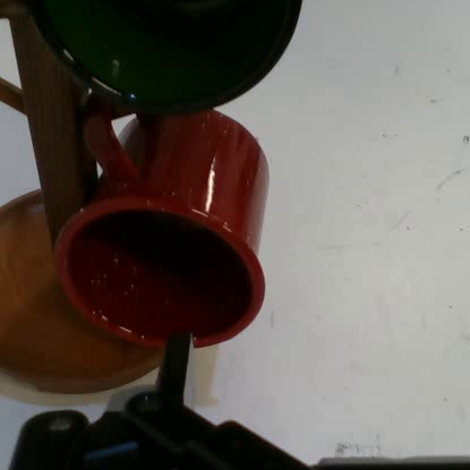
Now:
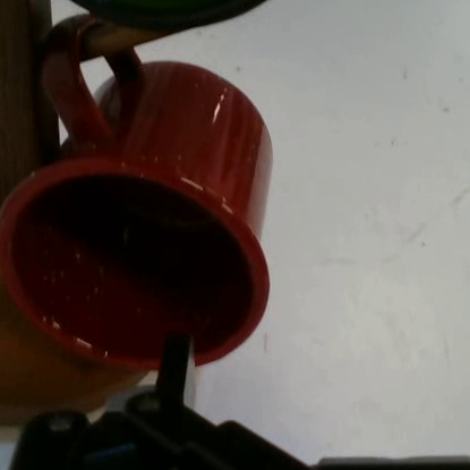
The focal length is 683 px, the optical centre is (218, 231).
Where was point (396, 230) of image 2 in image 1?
[384, 218]
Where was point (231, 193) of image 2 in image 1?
[231, 214]
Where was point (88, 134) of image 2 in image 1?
[121, 175]
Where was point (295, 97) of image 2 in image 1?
[296, 98]
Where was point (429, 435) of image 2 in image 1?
[406, 391]
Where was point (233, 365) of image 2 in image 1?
[245, 340]
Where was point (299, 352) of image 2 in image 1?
[299, 328]
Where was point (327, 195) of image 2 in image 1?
[325, 189]
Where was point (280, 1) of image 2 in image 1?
hidden
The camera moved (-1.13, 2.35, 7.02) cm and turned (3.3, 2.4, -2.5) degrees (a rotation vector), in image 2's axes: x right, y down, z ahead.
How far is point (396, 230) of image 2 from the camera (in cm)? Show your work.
Match in image 1: (384, 218)
Lens distortion: small
With the camera's turn undone = (384, 218) rotated by (-3.3, -2.4, 2.5) degrees = (354, 264)
Disparity in x = 354 − 396 = -42 px
Pixels from centre = 354 − 218 = 136 px
Depth = (focal length × move right − pixels from centre × move ahead) / disparity = (683 × (-1.13) − 136 × 7.02) / (-42) = (-771.79 − 954.72) / (-42) = -1726.51 / (-42) = 41.1 cm
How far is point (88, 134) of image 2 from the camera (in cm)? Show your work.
Match in image 1: (121, 175)
Lens distortion: small
With the camera's turn undone = (121, 175) rotated by (-3.3, -2.4, 2.5) degrees = (94, 209)
Disparity in y = 209 − 134 = 75 px
Pixels from centre = 209 − 231 = -22 px
Depth = (focal length × move down − pixels from centre × move ahead) / disparity = (683 × 2.35 − (-22) × 7.02) / 75 = (1605.05 − (-154.44)) / 75 = 1759.49 / 75 = 23.5 cm
